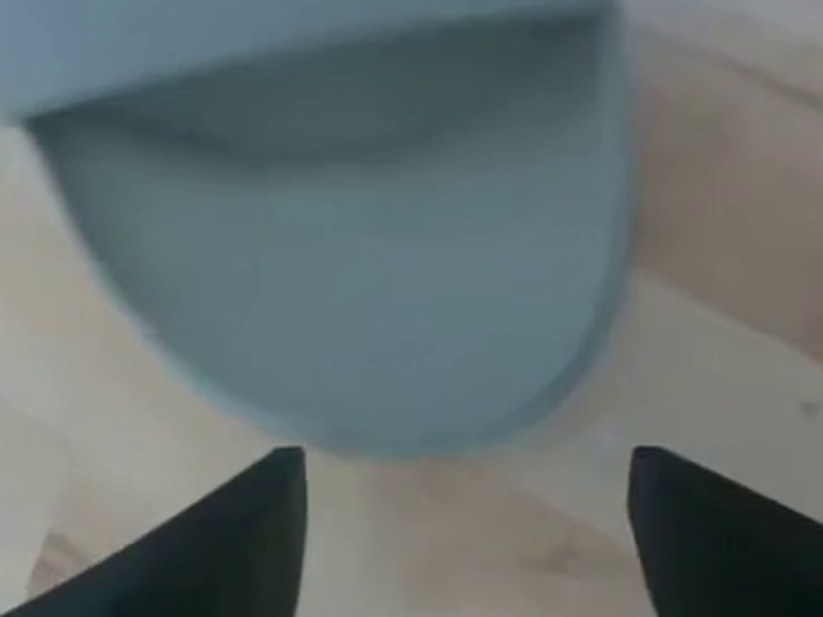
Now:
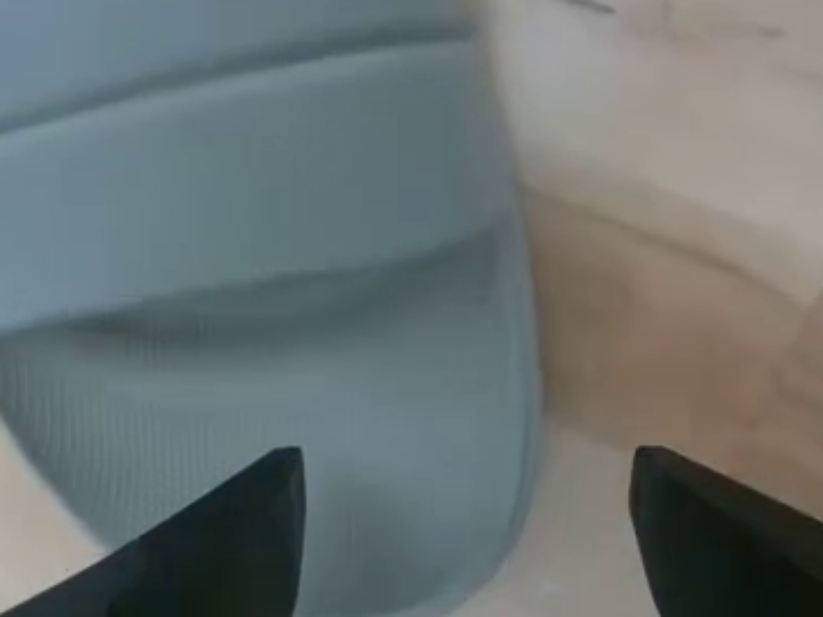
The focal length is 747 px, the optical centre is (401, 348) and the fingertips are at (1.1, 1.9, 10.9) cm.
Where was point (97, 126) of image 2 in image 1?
out of view
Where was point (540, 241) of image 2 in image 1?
[638, 74]
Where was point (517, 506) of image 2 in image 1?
[583, 350]
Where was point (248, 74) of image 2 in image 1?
out of view
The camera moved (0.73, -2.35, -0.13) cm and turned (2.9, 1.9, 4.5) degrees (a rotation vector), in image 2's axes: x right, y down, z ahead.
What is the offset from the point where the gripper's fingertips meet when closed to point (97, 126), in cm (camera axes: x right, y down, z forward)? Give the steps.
Same point in image 1: out of view, so can't triangulate
Depth by eye ≈ 11.1 cm
Right of the camera = (x - centre x) · depth / focal length = (97 - 401) · 11.1 / 747 = -4.5 cm
Down from the camera = (y - centre y) · depth / focal length = (126 - 348) · 11.1 / 747 = -3.3 cm
Offset = (right, down, depth) - fingertips = (-4.5, -3.3, 11.1) - (1.1, 1.9, 10.9) = (-5.6, -5.2, 0.2) cm
Would closing now pinch that exact spot? no
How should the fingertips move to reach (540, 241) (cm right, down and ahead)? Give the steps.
Same point in image 1: (638, 74)
Lens distortion: small
Without the rotation = (638, 74) rotated by (-2.9, -1.9, -4.5) degrees = (587, 102)
Shift in y = 102 - 241 = -139 px
Pixels from centre = 102 - 348 = -246 px
Depth = (focal length · move down - pixels from centre · move ahead) / shift = (747 · (-2.35) - (-246) · (-0.13)) / (-139) = (-1755.45 - 31.98) / (-139) = -1787.43 / (-139) = 12.9 cm
Right of the camera = (x - centre x) · depth / focal length = (540 - 401) · 12.9 / 747 = 2.4 cm
Down from the camera = (y - centre y) · depth / focal length = (241 - 348) · 12.9 / 747 = -1.8 cm
Offset = (right, down, depth) - fingertips = (2.4, -1.8, 12.9) - (1.1, 1.9, 10.9) = (1.3, -3.7, 2.0) cm
Would closing now pinch that exact spot? no
